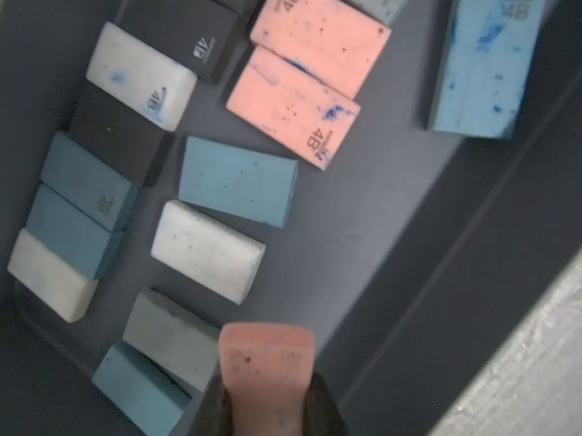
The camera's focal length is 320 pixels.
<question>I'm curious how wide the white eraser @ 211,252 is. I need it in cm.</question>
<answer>2.6</answer>
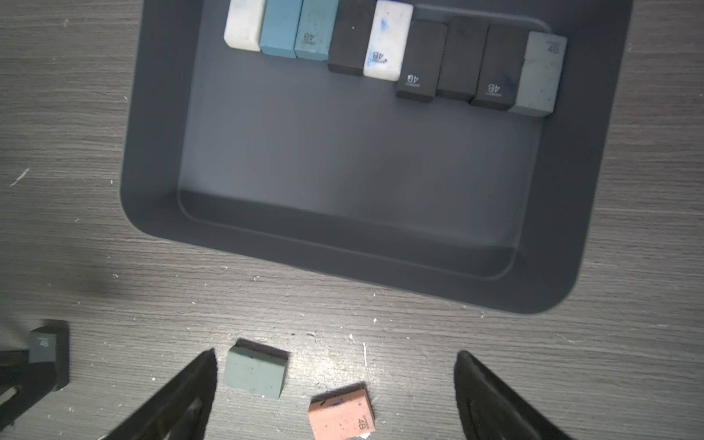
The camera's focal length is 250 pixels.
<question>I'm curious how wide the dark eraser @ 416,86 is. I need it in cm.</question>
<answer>2.4</answer>
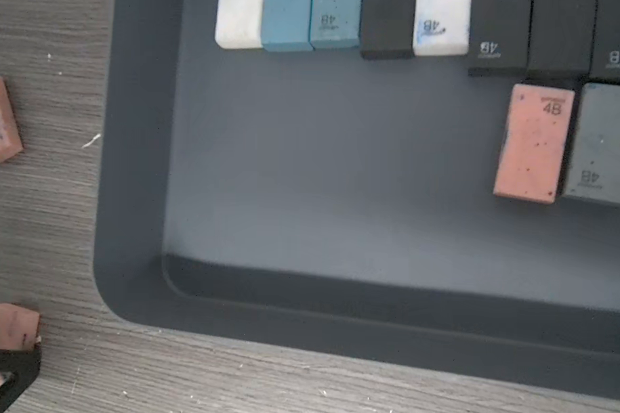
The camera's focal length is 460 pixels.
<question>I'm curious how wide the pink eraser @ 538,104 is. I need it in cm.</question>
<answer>2.5</answer>
